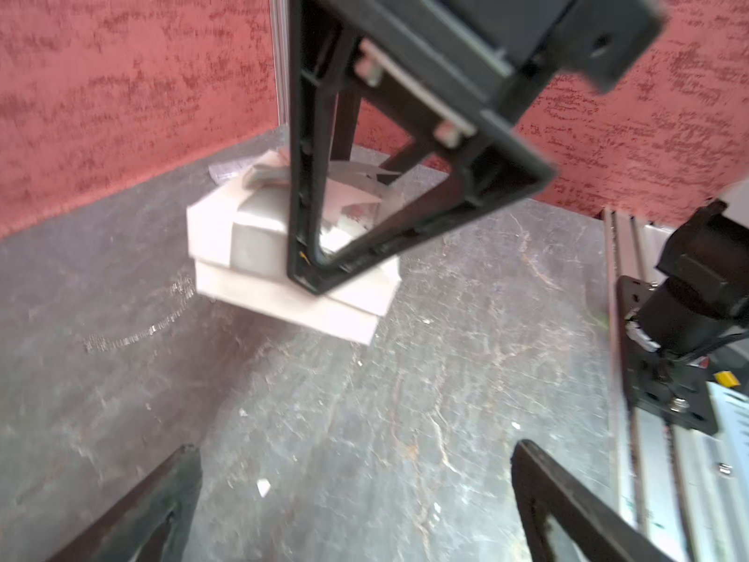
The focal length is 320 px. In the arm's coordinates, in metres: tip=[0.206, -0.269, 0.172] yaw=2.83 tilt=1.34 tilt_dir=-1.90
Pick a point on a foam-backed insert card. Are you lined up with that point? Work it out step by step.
Foam-backed insert card: pixel (239, 219)
Spot straight below the gripper: below the image
Offset right in the image ≈ -0.042 m
Offset up in the image ≈ 0.053 m
Image right, in the arm's axes = (cos(yaw), sin(yaw)) = (cos(2.83), sin(2.83)) = (-0.952, 0.307)
Image up, in the arm's axes = (-sin(yaw), cos(yaw)) = (-0.307, -0.952)
Move = offset right · image right + offset up · image up = -0.042 · (-0.952, 0.307) + 0.053 · (-0.307, -0.952) = (0.024, -0.063) m
Target = tip + move = (0.206, -0.269) + (0.024, -0.063) = (0.230, -0.332) m
Distance to move = √(0.024² + (-0.063)²) = 0.067 m
Lined up (within 0.02 m)? 0.067 ≥ 0.02, so no
